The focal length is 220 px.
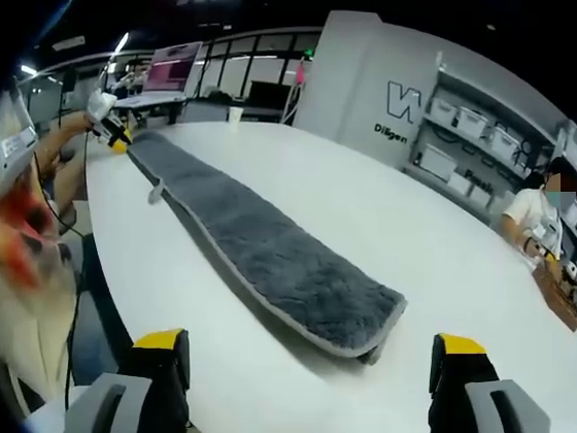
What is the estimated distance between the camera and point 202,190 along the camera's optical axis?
0.330 m

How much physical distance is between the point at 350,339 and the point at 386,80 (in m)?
3.021

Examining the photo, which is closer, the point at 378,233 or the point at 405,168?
the point at 378,233

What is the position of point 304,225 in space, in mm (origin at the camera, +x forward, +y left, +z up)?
(334, -25, -13)

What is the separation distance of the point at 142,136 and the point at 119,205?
44.5cm

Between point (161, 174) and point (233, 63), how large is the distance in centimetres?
540.2

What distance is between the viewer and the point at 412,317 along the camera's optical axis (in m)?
0.211

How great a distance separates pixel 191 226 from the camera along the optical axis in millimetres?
269

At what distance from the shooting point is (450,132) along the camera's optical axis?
1.921 m

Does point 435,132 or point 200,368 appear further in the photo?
point 435,132

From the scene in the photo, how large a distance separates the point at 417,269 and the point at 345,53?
120.36 inches

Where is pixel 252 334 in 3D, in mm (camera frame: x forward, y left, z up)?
(164, 32, -99)

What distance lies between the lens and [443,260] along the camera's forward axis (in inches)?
13.68

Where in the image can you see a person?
(539, 211)

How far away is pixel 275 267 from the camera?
212 mm

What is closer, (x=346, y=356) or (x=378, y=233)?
(x=346, y=356)

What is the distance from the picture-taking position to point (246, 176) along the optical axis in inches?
17.70

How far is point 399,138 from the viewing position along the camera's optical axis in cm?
236.6
